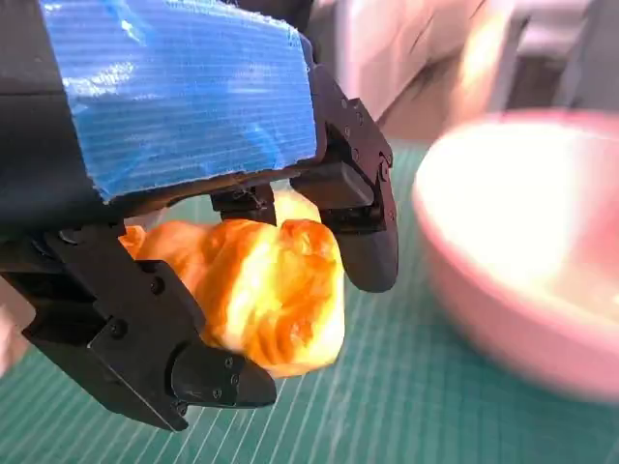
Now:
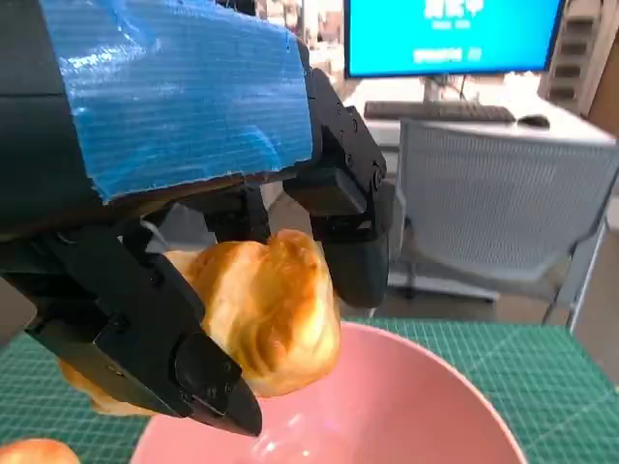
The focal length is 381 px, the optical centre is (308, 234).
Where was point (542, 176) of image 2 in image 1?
out of view
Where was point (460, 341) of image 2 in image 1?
out of view
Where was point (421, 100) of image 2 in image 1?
out of view
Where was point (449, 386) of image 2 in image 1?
out of view
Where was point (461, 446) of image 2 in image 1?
out of view
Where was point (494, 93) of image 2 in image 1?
out of view
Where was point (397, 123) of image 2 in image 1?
out of view
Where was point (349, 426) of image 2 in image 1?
[562, 229]
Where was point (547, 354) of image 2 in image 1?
out of view
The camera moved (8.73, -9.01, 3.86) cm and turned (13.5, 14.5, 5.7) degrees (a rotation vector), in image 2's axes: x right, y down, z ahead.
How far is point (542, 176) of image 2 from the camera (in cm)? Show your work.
In image 1: out of view, so can't triangulate
Depth by eye ≈ 81.0 cm
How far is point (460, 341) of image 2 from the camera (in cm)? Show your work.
In image 1: out of view, so can't triangulate
Depth by eye ≈ 39.4 cm
